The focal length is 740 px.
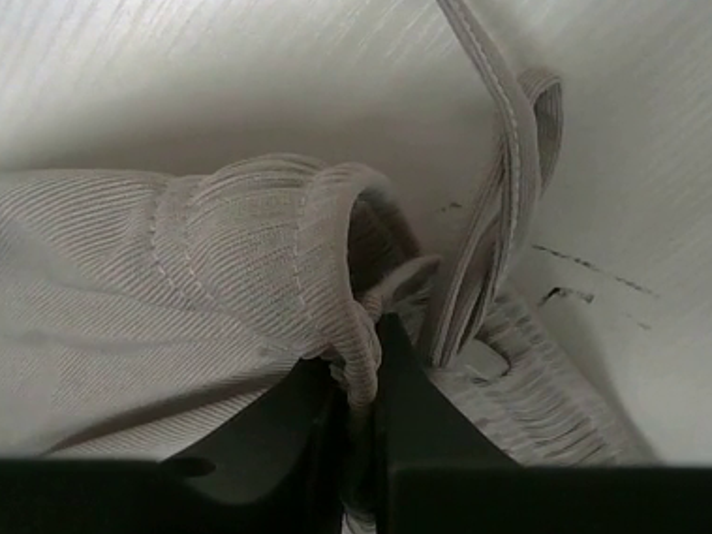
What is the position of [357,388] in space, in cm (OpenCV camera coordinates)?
(0.0, 1.7, 10.6)

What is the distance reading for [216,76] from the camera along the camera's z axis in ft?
0.589

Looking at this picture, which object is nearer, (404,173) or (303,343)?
(303,343)

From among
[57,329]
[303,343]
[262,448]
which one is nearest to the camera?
[262,448]

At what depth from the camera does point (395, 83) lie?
17.4 cm

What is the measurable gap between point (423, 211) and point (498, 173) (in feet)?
0.074

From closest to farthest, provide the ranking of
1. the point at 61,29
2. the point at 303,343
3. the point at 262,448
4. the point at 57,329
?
the point at 262,448, the point at 303,343, the point at 61,29, the point at 57,329

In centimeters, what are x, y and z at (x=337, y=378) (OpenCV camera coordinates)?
(-0.3, 1.6, 10.8)

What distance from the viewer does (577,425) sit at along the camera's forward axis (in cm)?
20.7

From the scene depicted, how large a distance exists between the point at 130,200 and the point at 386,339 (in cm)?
8.1

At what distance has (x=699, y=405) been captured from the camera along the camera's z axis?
0.690 ft

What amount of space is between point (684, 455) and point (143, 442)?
0.523 feet

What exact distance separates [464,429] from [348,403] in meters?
0.017

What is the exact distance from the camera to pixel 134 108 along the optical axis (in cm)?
18.7

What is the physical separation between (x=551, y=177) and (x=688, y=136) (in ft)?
0.110

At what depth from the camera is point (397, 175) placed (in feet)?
0.612

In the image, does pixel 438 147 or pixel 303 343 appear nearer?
pixel 303 343

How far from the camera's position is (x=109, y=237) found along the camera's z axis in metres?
0.179

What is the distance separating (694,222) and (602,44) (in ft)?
0.174

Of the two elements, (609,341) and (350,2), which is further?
(609,341)

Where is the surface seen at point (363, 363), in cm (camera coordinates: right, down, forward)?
(0.1, 1.5, 11.4)

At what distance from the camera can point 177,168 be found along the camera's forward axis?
0.638 ft

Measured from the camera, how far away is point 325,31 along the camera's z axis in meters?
0.170
